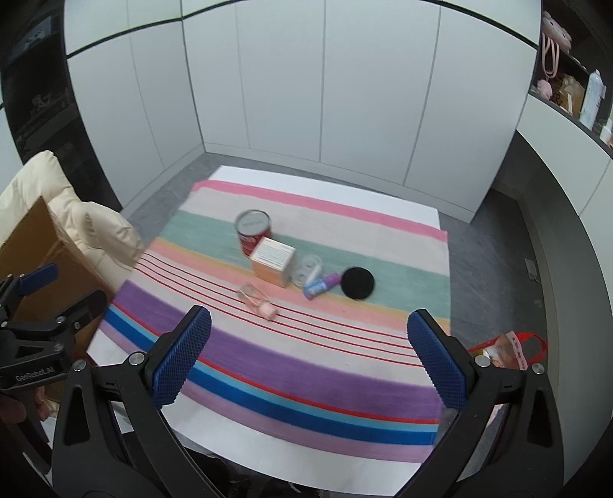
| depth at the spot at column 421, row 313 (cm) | 9.5 |
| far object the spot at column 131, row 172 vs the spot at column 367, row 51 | spot at column 131, row 172 |
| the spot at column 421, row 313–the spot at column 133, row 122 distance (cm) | 145.7 |
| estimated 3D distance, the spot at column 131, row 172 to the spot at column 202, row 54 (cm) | 80.4 |
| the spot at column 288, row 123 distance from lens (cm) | 115.0 |
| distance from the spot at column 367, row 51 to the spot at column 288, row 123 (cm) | 57.9 |
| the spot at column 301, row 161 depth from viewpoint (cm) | 130.5 |
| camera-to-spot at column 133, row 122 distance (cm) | 89.9 |
